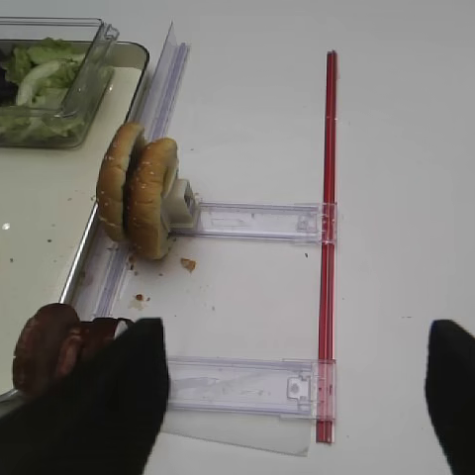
the sesame buns at (139, 198) horizontal side vs hand:
left
gripper advance to level with the red strip at (327, 248) (millimeters):
255
fingertip plane to the patties at (52, 346) (millimeters):
135
remaining stroke from the jaw tips to the sesame buns at (139, 198) (millimeters):
212
the red strip at (327, 248) left/right of gripper:
right
